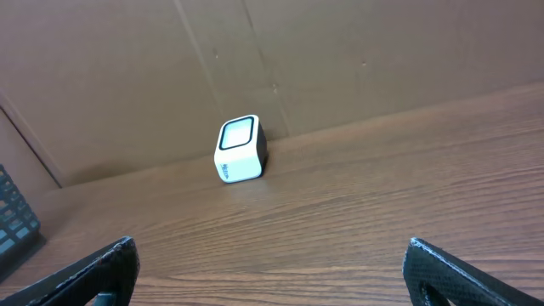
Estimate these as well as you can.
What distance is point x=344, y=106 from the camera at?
Its depth is about 59.6 centimetres.
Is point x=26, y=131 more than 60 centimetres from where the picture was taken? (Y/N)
Y
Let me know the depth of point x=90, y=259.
It's roughly 7.4 centimetres from the lens.
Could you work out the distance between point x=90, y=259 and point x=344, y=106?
roughly 57.7 centimetres
